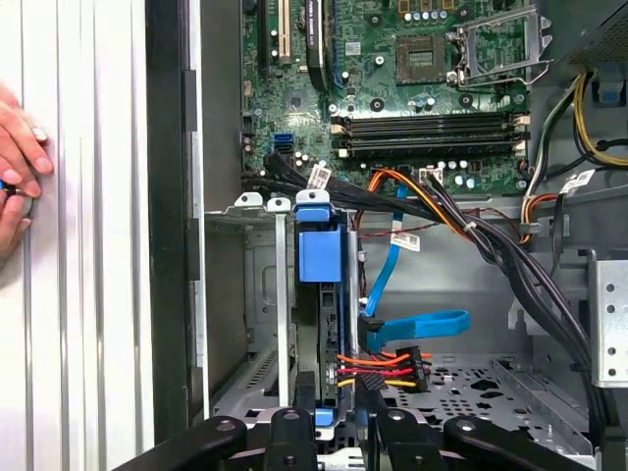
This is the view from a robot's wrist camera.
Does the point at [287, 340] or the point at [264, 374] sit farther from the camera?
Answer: The point at [264, 374] lies farther out.
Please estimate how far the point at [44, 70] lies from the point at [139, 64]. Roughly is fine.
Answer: Around 10 cm, point to point.
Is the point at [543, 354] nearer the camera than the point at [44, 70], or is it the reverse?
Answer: The point at [543, 354].
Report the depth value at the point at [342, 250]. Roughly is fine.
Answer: It's about 21 cm away.
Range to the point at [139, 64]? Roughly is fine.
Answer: 39 cm, roughly.
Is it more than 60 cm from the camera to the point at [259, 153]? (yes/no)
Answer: No
